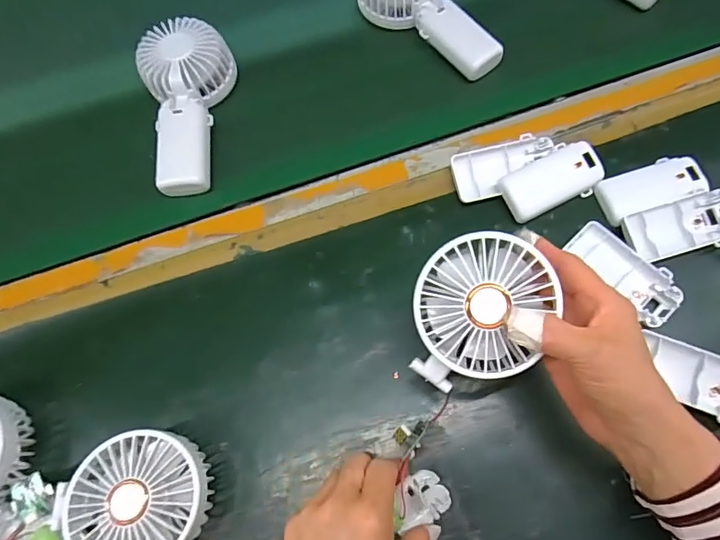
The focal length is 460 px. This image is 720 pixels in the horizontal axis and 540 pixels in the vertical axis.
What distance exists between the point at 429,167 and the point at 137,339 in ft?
0.944

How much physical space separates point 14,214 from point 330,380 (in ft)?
1.313

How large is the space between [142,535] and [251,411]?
0.100 m

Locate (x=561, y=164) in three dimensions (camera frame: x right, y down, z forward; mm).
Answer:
(176, -91, 386)

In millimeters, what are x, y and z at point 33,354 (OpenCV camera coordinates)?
(-261, 69, 400)

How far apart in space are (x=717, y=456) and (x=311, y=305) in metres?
0.290

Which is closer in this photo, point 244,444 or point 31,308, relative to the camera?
point 244,444

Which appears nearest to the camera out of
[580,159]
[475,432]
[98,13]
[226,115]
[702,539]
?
[702,539]

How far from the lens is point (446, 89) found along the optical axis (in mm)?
481

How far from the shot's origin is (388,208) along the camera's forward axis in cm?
41.2

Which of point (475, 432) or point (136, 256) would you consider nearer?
point (475, 432)

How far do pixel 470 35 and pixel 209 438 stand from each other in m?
0.438

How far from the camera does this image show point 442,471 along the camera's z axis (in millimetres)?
334

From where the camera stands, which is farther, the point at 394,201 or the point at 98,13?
the point at 98,13

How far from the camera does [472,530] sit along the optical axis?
1.031 feet

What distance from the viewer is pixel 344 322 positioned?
15.00 inches

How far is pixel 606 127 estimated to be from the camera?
1.375 feet

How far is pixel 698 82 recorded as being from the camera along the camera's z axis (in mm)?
428

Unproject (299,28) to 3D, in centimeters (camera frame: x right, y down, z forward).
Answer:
(-6.5, -26.9, 52.9)

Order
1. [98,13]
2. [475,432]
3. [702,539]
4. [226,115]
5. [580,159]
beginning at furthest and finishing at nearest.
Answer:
[98,13]
[226,115]
[580,159]
[475,432]
[702,539]

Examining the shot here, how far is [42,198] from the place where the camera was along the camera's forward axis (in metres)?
0.530

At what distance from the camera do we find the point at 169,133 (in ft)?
1.468

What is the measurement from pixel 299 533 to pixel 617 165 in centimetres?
39.6
